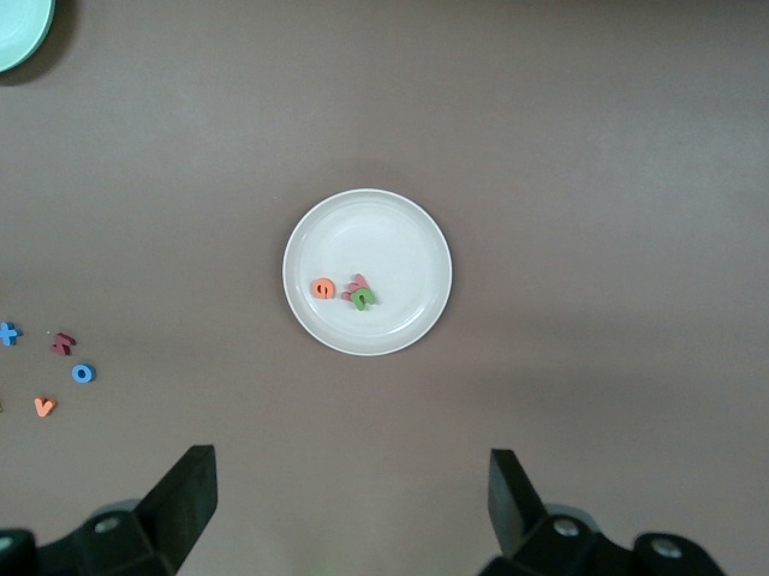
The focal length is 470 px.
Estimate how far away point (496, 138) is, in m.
0.54
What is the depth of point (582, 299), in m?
0.57
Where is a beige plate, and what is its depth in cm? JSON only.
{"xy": [397, 233], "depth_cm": 55.4}
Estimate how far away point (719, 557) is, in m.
0.64
